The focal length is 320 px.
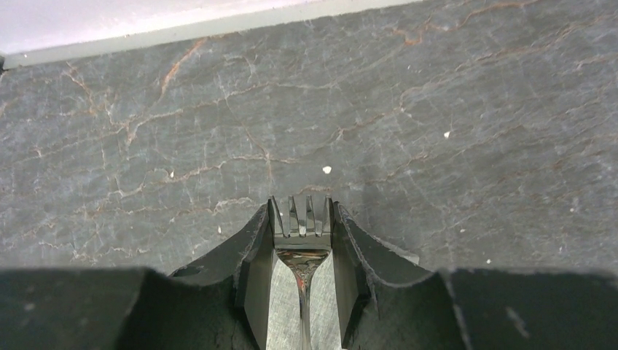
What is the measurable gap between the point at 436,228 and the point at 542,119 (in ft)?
0.36

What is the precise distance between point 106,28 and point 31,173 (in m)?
0.20

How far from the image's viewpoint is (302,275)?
5.82 inches

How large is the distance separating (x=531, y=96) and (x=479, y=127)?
0.141 ft

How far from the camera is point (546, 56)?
0.769 feet

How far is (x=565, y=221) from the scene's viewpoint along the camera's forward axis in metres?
0.21

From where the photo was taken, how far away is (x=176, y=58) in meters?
0.34

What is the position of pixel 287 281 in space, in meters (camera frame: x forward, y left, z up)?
(0.229, 0.014, -0.077)

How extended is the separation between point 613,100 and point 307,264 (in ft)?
0.79

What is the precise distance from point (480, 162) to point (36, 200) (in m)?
0.46

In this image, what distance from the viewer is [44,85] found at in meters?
0.40

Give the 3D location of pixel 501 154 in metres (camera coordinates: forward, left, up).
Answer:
(0.229, -0.143, 0.016)

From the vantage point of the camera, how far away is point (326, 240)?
13.7cm

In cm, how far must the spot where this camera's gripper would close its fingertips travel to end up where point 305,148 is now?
13.3

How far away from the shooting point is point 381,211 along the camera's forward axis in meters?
0.25

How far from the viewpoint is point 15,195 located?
1.221ft

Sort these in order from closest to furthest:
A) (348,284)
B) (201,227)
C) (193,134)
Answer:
(348,284)
(201,227)
(193,134)

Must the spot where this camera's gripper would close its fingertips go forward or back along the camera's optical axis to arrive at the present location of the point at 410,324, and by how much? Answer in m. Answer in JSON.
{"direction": "back", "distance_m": 0.107}

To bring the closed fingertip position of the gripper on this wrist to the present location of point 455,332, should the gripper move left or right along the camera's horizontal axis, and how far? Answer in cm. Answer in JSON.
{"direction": "right", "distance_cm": 1.6}

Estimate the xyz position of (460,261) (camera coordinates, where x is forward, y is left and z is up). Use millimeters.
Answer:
(223, -109, -61)

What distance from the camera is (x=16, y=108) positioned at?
0.41 m

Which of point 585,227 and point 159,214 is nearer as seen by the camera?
point 585,227

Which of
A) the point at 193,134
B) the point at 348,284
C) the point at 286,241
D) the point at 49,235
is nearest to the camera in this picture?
the point at 348,284

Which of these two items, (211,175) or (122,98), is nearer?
(211,175)

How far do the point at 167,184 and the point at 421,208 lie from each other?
238 mm

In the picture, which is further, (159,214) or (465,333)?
(159,214)

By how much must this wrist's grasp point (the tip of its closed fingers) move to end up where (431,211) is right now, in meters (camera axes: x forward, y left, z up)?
(0.086, -0.094, -0.010)
